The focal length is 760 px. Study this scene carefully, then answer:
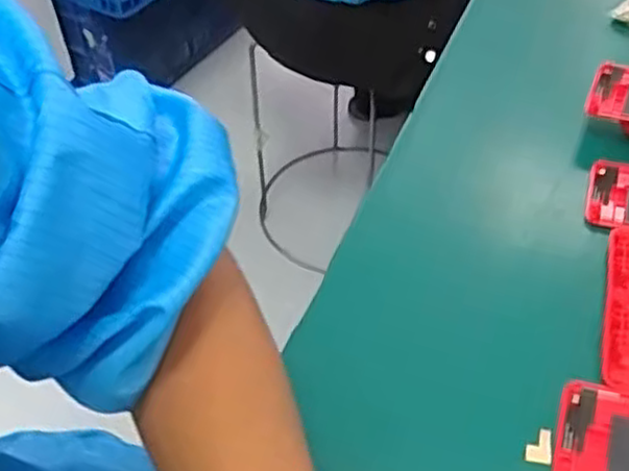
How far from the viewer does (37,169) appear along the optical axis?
0.27 meters

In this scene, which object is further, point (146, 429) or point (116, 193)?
point (146, 429)

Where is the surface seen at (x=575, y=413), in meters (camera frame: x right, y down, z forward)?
(0.138, 0.094, 0.392)

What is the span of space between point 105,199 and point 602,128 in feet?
1.30

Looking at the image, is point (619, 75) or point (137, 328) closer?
point (137, 328)

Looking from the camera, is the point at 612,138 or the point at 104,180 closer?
the point at 104,180

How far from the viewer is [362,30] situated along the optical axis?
3.261 feet

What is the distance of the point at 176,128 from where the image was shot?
1.210 feet

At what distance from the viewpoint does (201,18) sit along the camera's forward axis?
4.537 feet

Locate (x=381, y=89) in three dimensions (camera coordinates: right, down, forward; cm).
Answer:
(9.2, -20.1, 103.1)

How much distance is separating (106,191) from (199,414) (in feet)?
0.33

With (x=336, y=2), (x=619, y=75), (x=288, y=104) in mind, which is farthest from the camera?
(x=288, y=104)

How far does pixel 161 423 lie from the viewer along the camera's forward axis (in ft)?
1.11

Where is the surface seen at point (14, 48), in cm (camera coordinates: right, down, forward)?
(-11.5, -7.2, 30.3)

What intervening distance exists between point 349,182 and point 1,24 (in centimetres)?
136.8

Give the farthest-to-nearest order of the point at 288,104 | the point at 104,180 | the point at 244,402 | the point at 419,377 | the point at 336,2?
the point at 288,104, the point at 336,2, the point at 419,377, the point at 244,402, the point at 104,180

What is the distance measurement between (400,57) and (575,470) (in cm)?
71.6

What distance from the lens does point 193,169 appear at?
1.103 ft

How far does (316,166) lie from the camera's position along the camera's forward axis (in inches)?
66.69

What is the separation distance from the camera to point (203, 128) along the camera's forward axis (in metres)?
0.36

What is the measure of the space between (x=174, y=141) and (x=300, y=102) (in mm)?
1320

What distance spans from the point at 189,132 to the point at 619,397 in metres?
0.26

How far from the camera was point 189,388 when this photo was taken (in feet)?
1.07
